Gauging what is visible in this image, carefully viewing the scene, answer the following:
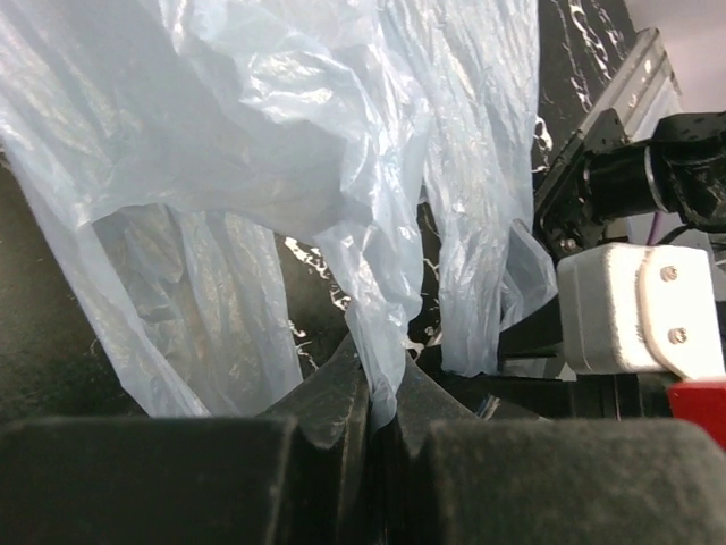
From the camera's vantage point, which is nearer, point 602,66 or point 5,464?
point 5,464

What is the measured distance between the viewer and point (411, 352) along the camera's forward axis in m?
0.29

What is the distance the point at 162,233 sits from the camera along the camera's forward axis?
210mm

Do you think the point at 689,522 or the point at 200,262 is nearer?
the point at 689,522

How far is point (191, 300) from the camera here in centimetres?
21.3

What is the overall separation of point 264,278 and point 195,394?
2.29 inches

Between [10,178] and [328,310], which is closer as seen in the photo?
[10,178]

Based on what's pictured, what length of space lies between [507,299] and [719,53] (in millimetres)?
504

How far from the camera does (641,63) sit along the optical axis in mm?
551

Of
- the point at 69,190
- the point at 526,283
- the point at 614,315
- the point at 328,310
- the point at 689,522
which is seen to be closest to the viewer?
the point at 689,522

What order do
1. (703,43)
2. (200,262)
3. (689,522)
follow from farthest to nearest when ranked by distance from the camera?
(703,43)
(200,262)
(689,522)

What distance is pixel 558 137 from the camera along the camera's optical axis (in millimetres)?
423

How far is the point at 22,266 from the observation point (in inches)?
7.14

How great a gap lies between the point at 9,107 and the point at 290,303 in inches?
5.31

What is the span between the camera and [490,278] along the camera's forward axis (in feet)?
0.92

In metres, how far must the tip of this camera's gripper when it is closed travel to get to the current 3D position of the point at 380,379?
0.05

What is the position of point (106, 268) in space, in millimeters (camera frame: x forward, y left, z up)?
(194, 100, 2)

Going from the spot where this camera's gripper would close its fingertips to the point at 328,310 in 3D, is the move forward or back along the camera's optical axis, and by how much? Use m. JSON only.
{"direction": "forward", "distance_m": 0.111}

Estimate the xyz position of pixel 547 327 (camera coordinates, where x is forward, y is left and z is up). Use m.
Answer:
(0.230, -0.088, -0.026)

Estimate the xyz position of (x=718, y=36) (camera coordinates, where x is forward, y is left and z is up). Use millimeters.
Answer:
(543, -409, 271)

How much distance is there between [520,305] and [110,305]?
0.21 meters

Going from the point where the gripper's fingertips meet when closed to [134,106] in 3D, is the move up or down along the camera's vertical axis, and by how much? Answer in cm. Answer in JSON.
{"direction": "up", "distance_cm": 8.0}

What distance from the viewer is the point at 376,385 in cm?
9.9

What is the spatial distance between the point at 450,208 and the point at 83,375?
20.3 cm

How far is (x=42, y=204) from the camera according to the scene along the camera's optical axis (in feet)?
0.60

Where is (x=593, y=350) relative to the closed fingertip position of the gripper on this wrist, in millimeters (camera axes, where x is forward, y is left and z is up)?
(5, -71, -6)

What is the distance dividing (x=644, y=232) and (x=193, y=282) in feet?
1.57
